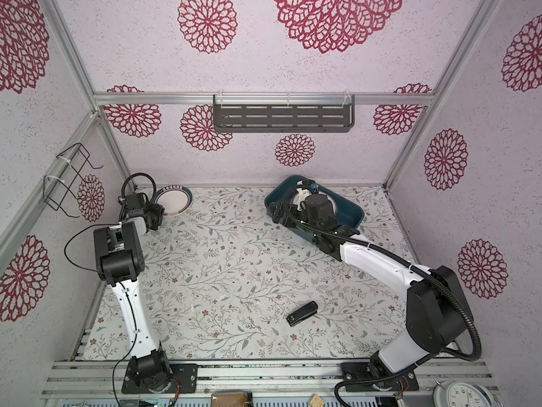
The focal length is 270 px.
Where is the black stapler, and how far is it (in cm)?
(312, 307), 84.8 cm
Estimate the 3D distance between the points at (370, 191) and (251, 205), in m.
0.549
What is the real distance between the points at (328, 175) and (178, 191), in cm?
69.3
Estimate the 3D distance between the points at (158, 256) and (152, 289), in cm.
12.9
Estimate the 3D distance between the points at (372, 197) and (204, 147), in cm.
76.5
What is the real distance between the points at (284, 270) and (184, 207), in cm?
49.5
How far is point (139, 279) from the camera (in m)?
0.639
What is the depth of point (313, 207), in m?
0.674
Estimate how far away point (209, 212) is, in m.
1.143
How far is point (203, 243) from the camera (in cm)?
104.7
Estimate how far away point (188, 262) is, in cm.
99.8
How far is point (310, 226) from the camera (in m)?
0.722
